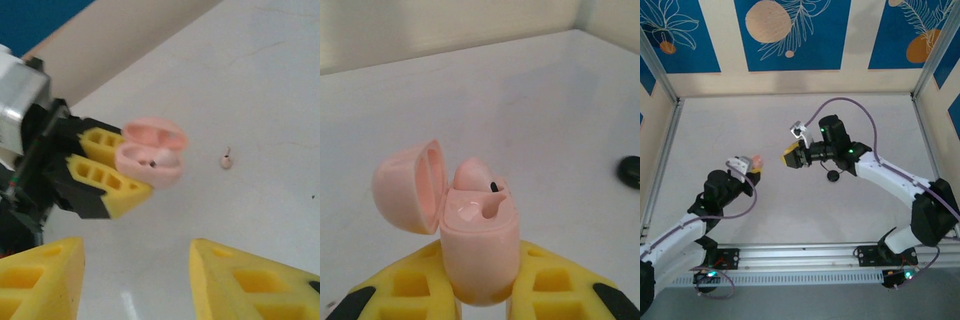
Q: Sideways distance, fingertips to the pale earbud located at (226, 160)?
(1) left: 0.114 m
(2) right: 0.114 m
A: (2)
Q: Question for the scene: gripper goes 0.5 m ahead in its facing direction — is the pale earbud located at (226, 160) still beyond it?
(1) No
(2) Yes
A: (1)
